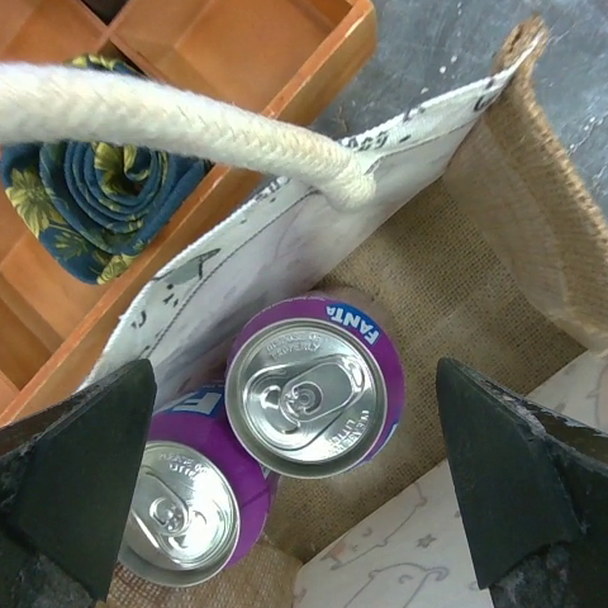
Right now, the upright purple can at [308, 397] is 1.9 cm from the gripper tips.
